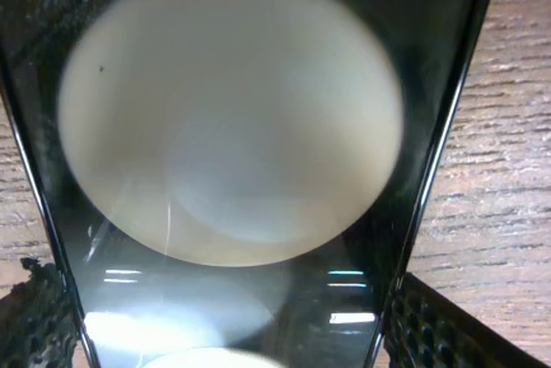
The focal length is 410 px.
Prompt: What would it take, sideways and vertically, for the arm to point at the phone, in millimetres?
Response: 11 mm to the right, 1 mm down.

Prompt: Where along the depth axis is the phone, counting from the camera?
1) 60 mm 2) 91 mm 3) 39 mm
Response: 2)

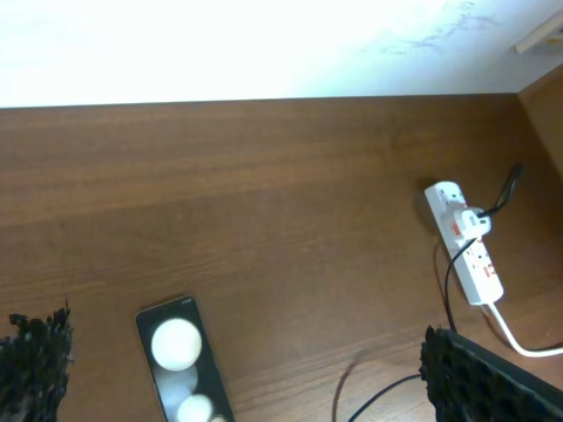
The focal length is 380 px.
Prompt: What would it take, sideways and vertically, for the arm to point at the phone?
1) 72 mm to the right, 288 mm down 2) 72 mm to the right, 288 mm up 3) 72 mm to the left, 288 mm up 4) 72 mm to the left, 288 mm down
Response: 4)

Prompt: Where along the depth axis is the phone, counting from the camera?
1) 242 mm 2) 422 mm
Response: 2)

